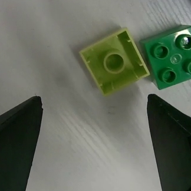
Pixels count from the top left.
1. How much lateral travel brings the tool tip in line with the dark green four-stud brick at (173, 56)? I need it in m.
right: 0.048m
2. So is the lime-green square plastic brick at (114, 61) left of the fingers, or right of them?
right
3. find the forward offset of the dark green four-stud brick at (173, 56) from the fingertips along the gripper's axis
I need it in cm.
about 1.5cm
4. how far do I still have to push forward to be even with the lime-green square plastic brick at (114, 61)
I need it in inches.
about 0.5in
